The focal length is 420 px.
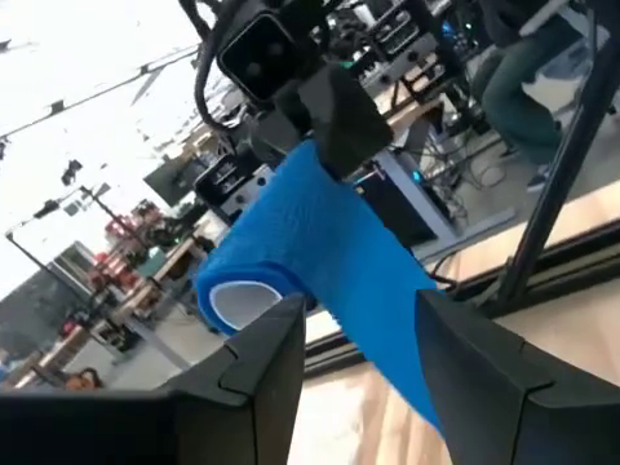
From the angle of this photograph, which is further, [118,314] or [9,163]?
[9,163]

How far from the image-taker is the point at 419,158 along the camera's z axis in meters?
2.364

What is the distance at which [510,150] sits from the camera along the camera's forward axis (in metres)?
2.589

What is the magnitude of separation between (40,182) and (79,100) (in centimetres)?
90.0

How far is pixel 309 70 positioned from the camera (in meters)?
0.269

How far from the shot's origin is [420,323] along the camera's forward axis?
103 mm

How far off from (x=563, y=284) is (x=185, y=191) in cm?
416.6

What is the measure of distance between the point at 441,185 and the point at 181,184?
103.98 inches

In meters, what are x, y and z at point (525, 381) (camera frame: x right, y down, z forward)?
(0.031, 0.022, 0.059)

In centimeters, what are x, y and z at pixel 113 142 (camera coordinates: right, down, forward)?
(-206.1, -94.0, 444.0)

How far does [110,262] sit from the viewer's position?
386.7 cm

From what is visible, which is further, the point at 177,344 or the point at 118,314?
the point at 177,344

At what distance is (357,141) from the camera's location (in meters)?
0.243

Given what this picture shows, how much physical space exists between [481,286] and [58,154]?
181.50 inches

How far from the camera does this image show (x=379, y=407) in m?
0.547

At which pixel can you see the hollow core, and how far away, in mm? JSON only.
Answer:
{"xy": [242, 300], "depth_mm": 134}

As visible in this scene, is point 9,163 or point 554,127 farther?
point 9,163

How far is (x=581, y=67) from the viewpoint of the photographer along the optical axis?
1.870 m
